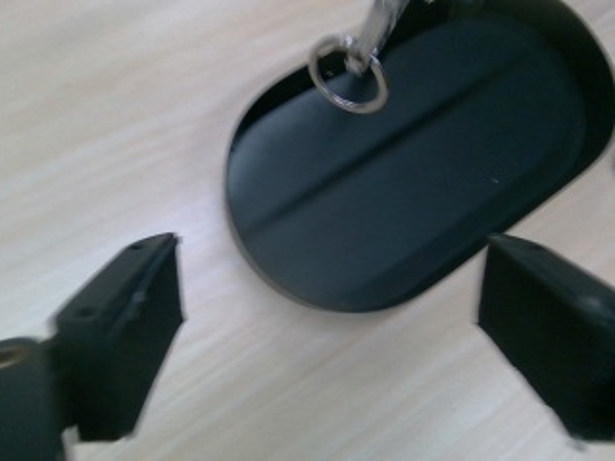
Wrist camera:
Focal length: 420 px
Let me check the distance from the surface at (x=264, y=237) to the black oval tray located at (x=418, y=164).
0.117 meters
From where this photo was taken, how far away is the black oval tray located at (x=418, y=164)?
0.287 meters
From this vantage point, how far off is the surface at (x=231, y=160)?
0.259 meters
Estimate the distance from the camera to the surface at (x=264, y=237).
0.254 meters
